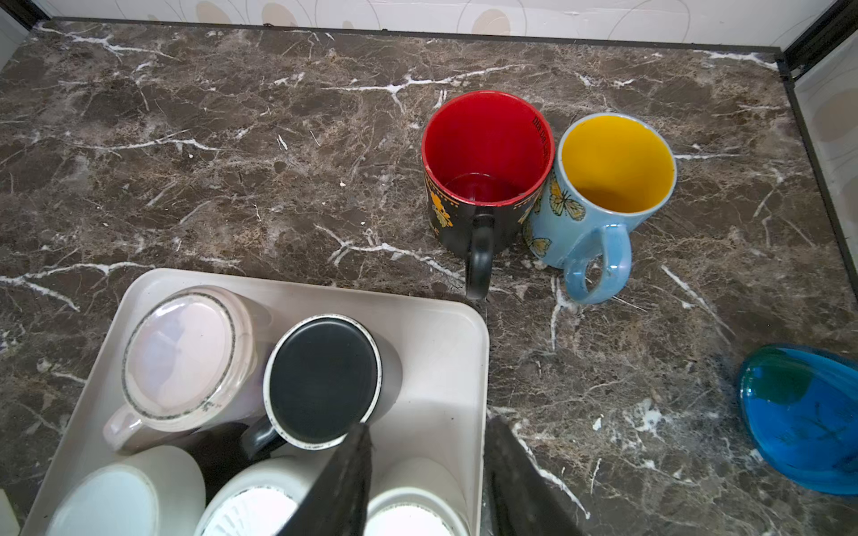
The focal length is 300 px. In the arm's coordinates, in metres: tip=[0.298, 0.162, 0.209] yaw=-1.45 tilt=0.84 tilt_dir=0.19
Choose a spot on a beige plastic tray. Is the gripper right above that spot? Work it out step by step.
Beige plastic tray: at (433, 425)
Going straight down, the gripper lands at: (440, 405)
Error right in the picture ≈ -0.006 m
Error up in the picture ≈ -0.015 m
Picture right, in the arm's axes = (cos(yaw), sin(yaw)) = (cos(-1.45), sin(-1.45)) = (0.121, -0.993)
Picture up, in the arm's axes = (-sin(yaw), cos(yaw)) = (0.993, 0.121)
Move = error right × picture right + error up × picture up = -0.006 × (0.121, -0.993) + (-0.015) × (0.993, 0.121) = (-0.016, 0.004) m
New position = tip + move = (0.298, 0.162) + (-0.016, 0.004) = (0.282, 0.166) m
Length of the move = √((-0.016)² + 0.004²) = 0.016 m
Lined up (within 0.02 m)? 0.016 < 0.02, so yes
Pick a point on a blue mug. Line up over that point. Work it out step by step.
Blue mug: at (612, 177)
Going straight down, the gripper lands at: (440, 405)
Error right in the picture ≈ 0.161 m
Error up in the picture ≈ 0.181 m
Picture right, in the arm's axes = (cos(yaw), sin(yaw)) = (cos(-1.45), sin(-1.45)) = (0.121, -0.993)
Picture up, in the arm's axes = (-sin(yaw), cos(yaw)) = (0.993, 0.121)
Move = error right × picture right + error up × picture up = 0.161 × (0.121, -0.993) + 0.181 × (0.993, 0.121) = (0.199, -0.138) m
New position = tip + move = (0.298, 0.162) + (0.199, -0.138) = (0.497, 0.024) m
Length of the move = √(0.199² + (-0.138)²) = 0.242 m
Lined up before moving (within 0.02 m)? 0.242 ≥ 0.02, so no
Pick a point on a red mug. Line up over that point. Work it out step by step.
Red mug: at (487, 149)
Going straight down, the gripper lands at: (440, 405)
Error right in the picture ≈ 0.053 m
Error up in the picture ≈ 0.226 m
Picture right, in the arm's axes = (cos(yaw), sin(yaw)) = (cos(-1.45), sin(-1.45)) = (0.121, -0.993)
Picture up, in the arm's axes = (-sin(yaw), cos(yaw)) = (0.993, 0.121)
Move = error right × picture right + error up × picture up = 0.053 × (0.121, -0.993) + 0.226 × (0.993, 0.121) = (0.231, -0.025) m
New position = tip + move = (0.298, 0.162) + (0.231, -0.025) = (0.529, 0.137) m
Length of the move = √(0.231² + (-0.025)²) = 0.232 m
Lined up before moving (within 0.02 m)? 0.232 ≥ 0.02, so no
